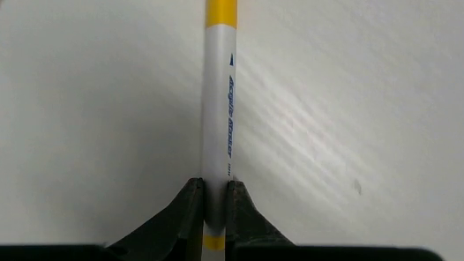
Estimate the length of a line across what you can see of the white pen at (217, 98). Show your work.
Real size ≈ 1.3 cm
Opposite edges: (202, 98), (234, 98)
Size in the image = 234 - 202 = 32 px
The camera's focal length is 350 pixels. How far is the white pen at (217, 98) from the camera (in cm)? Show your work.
Depth = focal length · real size / size in the image = 350 · 1.3 / 32 = 14.2 cm
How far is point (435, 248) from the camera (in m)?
0.158
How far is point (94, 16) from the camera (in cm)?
14.4
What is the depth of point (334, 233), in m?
0.155
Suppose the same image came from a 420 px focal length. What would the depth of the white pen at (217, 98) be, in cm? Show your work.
Depth = focal length · real size / size in the image = 420 · 1.3 / 32 = 17.1 cm
